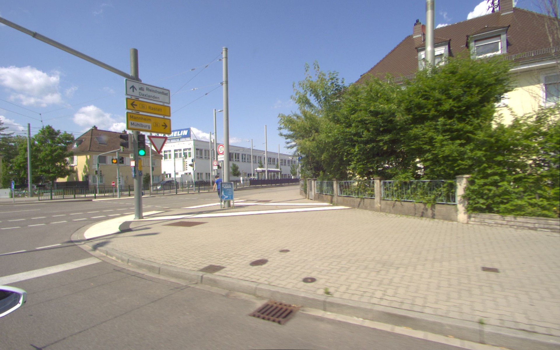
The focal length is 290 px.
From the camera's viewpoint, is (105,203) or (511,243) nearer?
(511,243)

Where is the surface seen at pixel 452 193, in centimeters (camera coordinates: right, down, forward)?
(489, 35, 811)

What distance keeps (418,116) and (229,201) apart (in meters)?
9.40

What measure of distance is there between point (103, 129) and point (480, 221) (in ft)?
180

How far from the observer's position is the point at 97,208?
1477cm

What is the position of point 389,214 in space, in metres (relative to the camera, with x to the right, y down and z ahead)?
(3.82, 1.15, 10.00)

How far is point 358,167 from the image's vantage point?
36.6ft

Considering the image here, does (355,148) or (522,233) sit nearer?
(522,233)

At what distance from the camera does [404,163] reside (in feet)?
32.7

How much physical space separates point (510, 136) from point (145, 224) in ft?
34.8

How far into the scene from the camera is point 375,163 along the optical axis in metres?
10.5

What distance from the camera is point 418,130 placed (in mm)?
8371

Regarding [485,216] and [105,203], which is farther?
[105,203]

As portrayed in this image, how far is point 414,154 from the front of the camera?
9.46 meters

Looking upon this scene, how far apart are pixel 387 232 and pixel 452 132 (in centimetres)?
343

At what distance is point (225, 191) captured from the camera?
14419 millimetres

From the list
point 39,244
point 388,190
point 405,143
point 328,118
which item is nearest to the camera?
point 39,244

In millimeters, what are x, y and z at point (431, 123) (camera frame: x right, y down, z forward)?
(4307, -1558, 8173)

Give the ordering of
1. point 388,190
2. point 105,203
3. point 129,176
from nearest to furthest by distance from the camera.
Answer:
1. point 388,190
2. point 105,203
3. point 129,176

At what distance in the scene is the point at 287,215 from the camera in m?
10.6

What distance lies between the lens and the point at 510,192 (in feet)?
22.5

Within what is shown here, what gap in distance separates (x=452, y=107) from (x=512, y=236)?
133 inches

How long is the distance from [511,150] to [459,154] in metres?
1.06
